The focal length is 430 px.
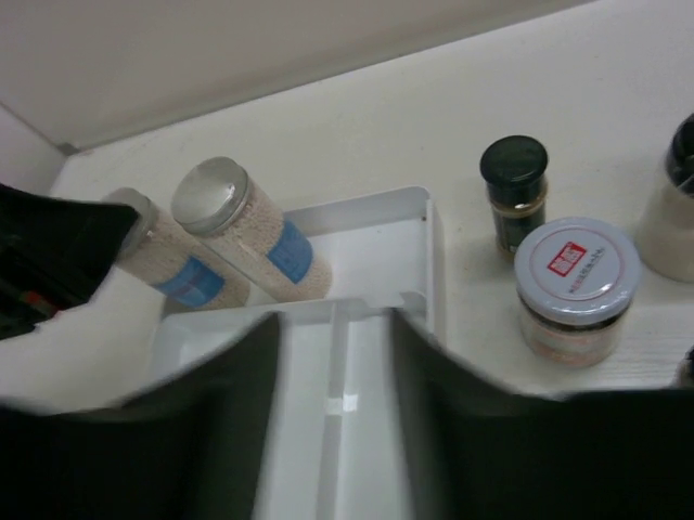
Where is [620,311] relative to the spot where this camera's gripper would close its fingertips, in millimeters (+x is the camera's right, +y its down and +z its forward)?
(146, 5, 69)

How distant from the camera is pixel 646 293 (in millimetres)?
293

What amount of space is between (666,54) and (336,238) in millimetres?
345

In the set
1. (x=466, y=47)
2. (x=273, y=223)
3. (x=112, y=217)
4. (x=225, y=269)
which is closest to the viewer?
(x=112, y=217)

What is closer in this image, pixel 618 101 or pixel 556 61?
pixel 618 101

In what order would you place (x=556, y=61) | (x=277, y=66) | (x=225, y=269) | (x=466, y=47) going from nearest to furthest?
1. (x=225, y=269)
2. (x=556, y=61)
3. (x=466, y=47)
4. (x=277, y=66)

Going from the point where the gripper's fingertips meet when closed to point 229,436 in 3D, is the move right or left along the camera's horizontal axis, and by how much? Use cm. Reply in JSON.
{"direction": "left", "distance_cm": 1.7}

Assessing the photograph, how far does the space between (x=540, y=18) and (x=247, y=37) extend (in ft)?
1.18

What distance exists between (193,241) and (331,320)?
0.445 ft

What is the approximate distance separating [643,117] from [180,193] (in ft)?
1.26

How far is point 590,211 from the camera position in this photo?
0.34 m

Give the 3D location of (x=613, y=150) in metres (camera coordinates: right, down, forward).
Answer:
(0.223, -0.096, 0.356)

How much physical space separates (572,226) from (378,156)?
0.847 feet

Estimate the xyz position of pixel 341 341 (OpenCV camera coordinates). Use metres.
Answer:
(-0.007, 0.065, 0.358)

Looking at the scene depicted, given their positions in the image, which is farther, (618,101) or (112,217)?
(618,101)

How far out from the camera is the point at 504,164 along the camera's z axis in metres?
0.26

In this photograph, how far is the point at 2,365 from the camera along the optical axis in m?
0.54

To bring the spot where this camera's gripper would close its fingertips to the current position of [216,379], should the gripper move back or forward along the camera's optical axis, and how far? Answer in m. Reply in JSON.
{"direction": "back", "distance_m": 0.064}

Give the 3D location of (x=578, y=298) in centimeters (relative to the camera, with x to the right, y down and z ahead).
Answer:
(11.8, 1.8, 21.8)

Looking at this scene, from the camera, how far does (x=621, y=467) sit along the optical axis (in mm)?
30

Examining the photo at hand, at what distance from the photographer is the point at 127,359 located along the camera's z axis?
457mm

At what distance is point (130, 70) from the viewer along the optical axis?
0.63 m

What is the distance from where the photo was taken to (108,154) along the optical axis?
0.71 metres

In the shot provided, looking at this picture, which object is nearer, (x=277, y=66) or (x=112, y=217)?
(x=112, y=217)

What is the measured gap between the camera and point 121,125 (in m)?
0.74

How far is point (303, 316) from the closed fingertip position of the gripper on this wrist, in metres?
0.23
